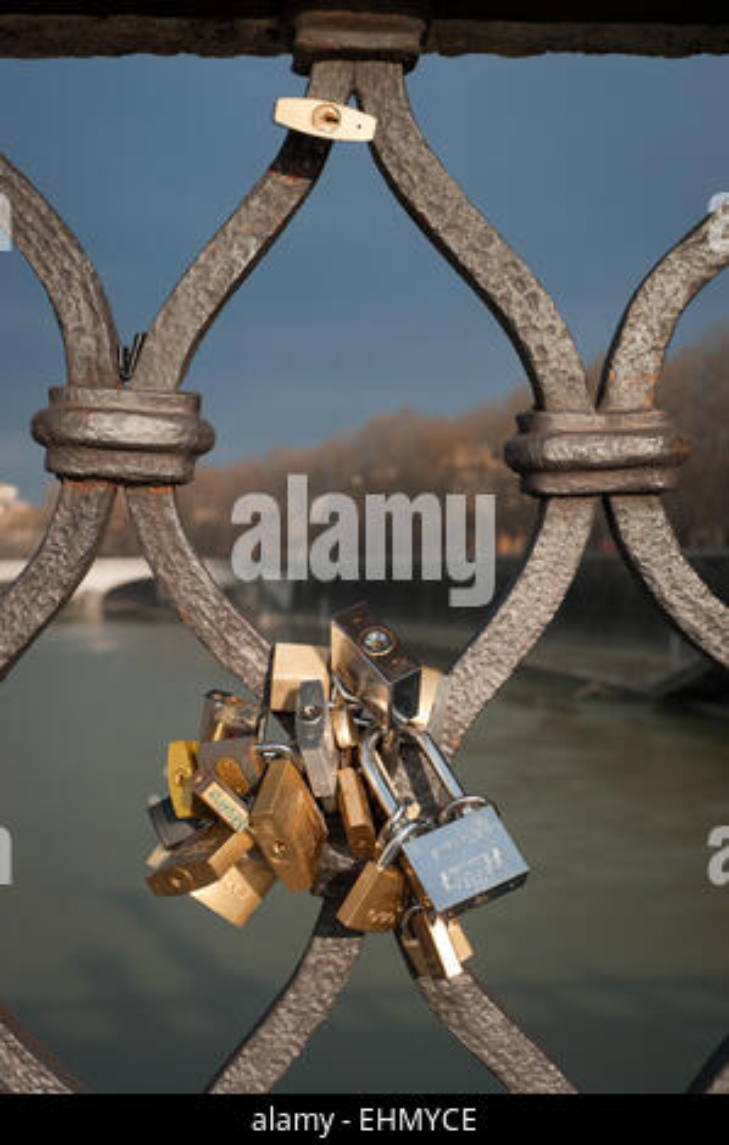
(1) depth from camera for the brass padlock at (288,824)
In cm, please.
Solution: Somewhere near 73.4 cm.
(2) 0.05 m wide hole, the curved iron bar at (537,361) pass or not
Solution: yes
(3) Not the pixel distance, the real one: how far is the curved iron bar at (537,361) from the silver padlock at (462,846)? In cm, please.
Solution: I'd say 22.4 cm.
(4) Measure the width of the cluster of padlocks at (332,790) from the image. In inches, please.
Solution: Around 6.4 in across.
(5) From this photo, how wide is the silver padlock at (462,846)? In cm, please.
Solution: About 4.5 cm.
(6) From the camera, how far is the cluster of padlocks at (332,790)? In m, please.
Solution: Around 0.743 m.
